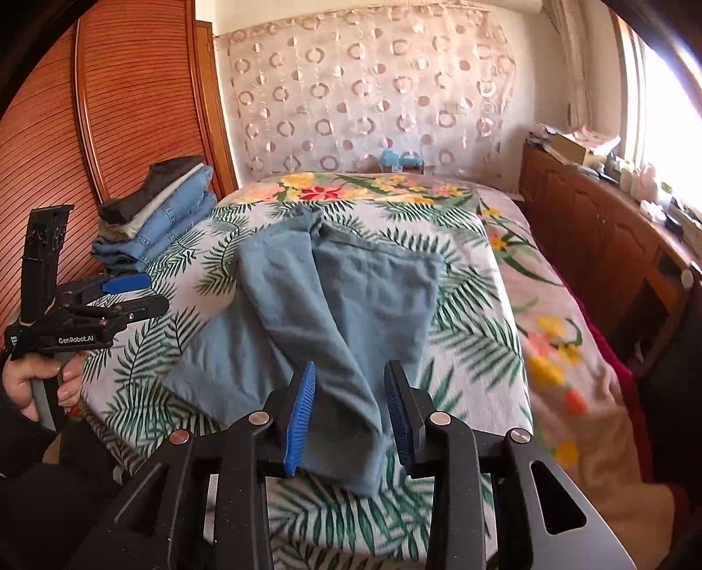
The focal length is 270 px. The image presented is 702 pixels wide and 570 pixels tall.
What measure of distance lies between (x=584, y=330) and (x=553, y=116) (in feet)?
6.76

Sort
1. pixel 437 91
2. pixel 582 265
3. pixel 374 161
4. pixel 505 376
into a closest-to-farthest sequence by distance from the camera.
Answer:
pixel 505 376 < pixel 582 265 < pixel 437 91 < pixel 374 161

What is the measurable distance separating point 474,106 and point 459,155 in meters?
0.44

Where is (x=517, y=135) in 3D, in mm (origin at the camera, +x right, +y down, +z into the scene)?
(1334, -1335, 1603)

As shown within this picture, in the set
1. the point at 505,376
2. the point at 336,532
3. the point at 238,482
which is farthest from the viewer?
the point at 505,376

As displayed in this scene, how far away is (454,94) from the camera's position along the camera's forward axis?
1.53 m

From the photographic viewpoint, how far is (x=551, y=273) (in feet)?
2.24

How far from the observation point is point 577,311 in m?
0.55

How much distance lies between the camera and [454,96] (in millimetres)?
1540

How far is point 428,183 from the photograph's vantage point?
53.79 inches

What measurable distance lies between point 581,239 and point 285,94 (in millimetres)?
2268

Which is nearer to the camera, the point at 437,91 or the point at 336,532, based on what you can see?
the point at 336,532

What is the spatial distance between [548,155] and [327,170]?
1.70 metres

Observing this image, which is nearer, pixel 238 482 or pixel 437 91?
pixel 238 482

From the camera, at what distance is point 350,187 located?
4.355 feet

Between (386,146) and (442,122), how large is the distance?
0.48m

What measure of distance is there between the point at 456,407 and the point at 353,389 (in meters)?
0.08

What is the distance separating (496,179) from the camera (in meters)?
1.88

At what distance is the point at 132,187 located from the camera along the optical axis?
784 mm

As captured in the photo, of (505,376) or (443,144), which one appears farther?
(443,144)

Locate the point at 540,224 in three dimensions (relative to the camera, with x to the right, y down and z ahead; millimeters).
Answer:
(1320, -563, 1538)

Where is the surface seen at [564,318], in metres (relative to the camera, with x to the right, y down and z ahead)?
(0.527, 0.026, 0.537)

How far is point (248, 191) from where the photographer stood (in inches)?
52.96
